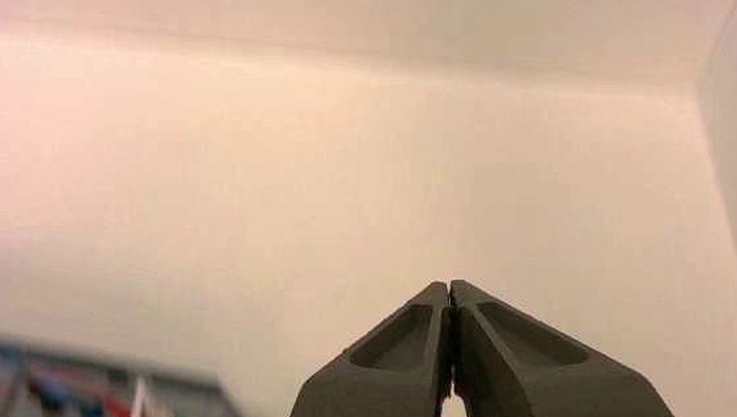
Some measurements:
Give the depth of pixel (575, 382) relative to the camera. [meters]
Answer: It's roughly 0.080 meters from the lens.
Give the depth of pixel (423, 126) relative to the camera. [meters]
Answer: It's roughly 0.560 meters from the lens.
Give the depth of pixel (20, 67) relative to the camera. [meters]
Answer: It's roughly 0.626 meters from the lens.
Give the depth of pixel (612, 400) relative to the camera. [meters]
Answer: It's roughly 0.074 meters from the lens.
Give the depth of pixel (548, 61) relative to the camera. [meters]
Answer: It's roughly 0.581 meters from the lens.
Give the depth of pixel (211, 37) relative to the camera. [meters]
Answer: It's roughly 0.637 meters from the lens.
